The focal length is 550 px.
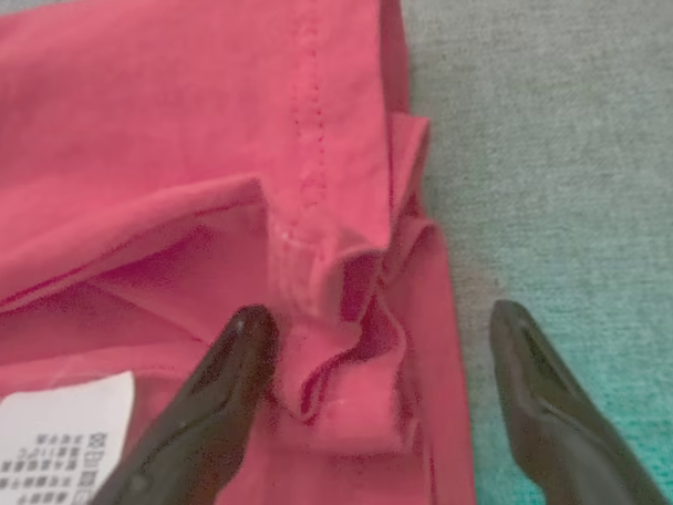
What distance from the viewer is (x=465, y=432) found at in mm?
93

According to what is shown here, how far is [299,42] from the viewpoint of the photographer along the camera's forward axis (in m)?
0.107

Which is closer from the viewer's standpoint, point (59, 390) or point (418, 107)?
point (59, 390)

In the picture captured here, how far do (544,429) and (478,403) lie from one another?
0.022 meters

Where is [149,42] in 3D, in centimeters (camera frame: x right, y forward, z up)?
(-3.8, 11.6, 4.3)

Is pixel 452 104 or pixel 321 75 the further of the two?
pixel 452 104

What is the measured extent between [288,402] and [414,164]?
4.8 cm

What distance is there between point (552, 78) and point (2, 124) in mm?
122

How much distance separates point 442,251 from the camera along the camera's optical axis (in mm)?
105

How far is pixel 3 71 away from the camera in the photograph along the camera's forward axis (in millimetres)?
123

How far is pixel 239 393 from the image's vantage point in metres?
0.086

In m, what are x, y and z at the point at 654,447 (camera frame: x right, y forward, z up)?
(0.054, 0.087, -0.033)

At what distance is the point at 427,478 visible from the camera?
0.292 feet

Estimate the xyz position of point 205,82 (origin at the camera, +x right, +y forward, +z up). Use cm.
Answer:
(-2.6, 11.3, 3.4)

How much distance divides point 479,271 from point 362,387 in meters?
0.035

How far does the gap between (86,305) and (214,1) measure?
2.70 inches

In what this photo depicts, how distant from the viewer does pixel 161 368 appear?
0.346ft

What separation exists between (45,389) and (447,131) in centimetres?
9.8

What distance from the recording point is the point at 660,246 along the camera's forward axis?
0.100m

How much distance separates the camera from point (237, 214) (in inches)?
4.03
